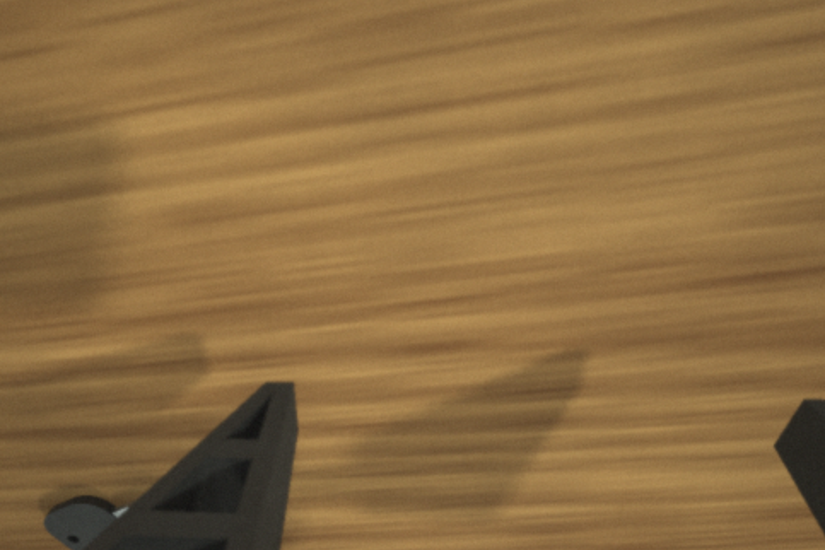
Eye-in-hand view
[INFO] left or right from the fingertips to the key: left
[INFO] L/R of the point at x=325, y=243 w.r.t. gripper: left
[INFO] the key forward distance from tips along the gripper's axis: 2.9 centimetres
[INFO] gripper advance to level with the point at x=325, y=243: 3.7 centimetres
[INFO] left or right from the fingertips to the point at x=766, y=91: right
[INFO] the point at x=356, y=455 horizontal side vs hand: left
